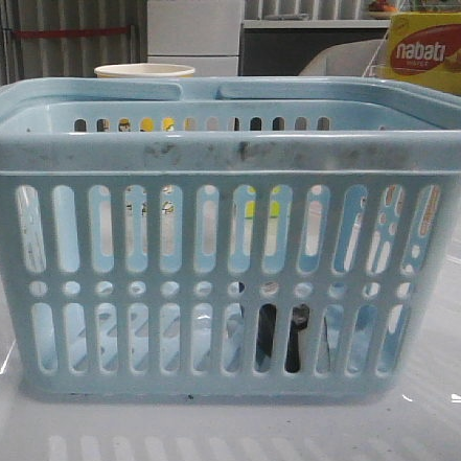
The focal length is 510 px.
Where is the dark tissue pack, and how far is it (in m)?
(292, 364), 0.326 m
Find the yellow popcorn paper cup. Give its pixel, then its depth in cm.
(134, 69), 67.7 cm
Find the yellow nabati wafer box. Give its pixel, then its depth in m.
(450, 53), 0.591 m
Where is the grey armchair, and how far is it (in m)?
(365, 59), 1.657 m
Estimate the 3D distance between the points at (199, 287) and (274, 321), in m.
0.051
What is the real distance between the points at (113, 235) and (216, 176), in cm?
6.5
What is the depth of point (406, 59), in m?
0.632
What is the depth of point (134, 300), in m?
0.300
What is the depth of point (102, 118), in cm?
44.4
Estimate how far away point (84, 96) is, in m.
0.447
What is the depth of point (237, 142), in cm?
23.7
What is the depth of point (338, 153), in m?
0.240
